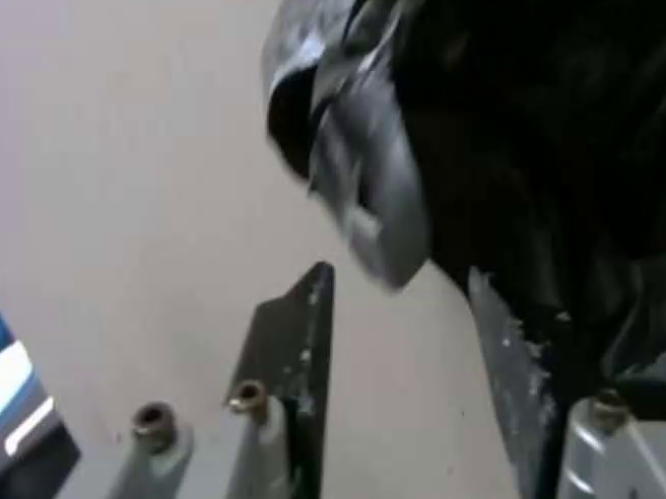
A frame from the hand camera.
Q: How far into the scene is the spot at (x=217, y=132), counting from the camera?
A: about 548 mm
Q: Give me the depth of the spot at (x=297, y=258).
A: about 544 mm
Q: How far away from the viewer does the spot at (x=461, y=343) sit?
A: about 441 mm
